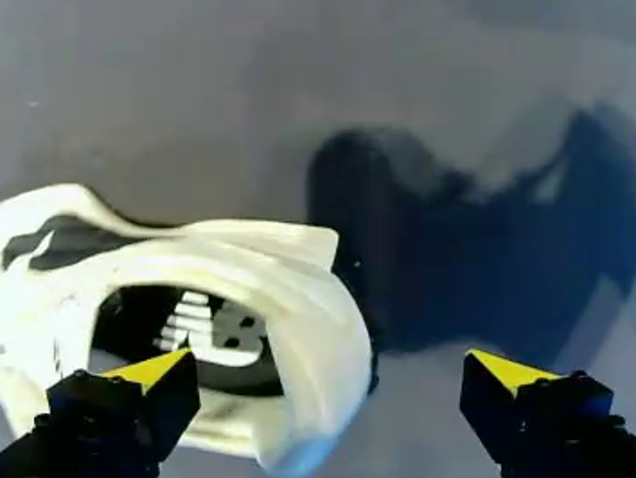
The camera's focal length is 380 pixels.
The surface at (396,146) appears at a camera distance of 193 mm.
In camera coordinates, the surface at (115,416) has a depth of 68 mm.
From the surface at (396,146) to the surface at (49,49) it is 240 mm.
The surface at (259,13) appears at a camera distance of 184 mm.
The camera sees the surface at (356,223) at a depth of 199 mm.
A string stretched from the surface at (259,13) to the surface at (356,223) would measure 131 mm.
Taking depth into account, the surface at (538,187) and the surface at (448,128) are 66 mm apart.
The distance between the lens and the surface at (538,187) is 194 mm.
